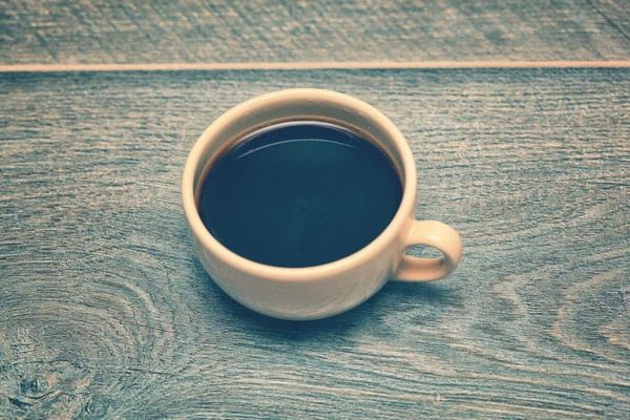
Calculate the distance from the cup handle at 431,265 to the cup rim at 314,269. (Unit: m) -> 0.059
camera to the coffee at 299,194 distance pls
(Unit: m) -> 0.406
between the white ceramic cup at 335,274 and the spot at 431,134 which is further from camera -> spot at 431,134
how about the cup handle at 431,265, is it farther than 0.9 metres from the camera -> No
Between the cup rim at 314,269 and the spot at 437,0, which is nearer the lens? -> cup rim at 314,269
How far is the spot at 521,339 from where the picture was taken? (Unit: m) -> 0.401
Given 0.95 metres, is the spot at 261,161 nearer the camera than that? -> Yes
